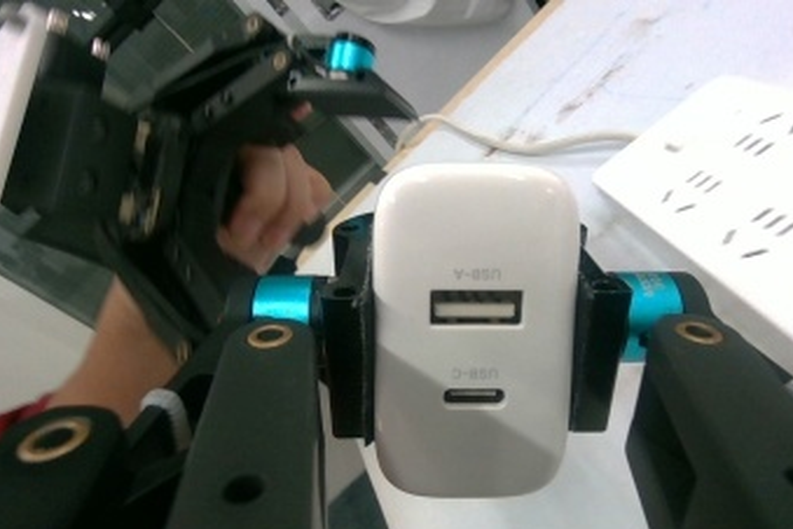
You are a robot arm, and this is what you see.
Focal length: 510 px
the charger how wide 3 centimeters
